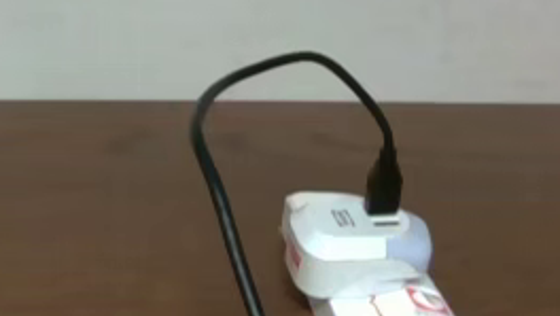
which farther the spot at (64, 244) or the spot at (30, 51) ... The spot at (30, 51)
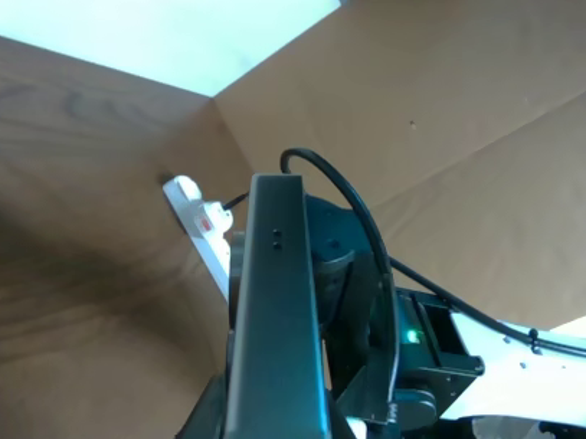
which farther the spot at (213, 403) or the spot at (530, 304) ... The spot at (530, 304)
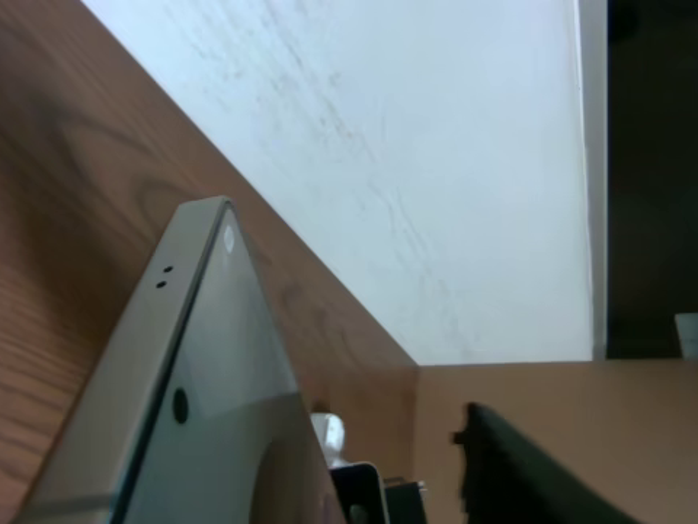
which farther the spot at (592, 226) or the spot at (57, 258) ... The spot at (592, 226)
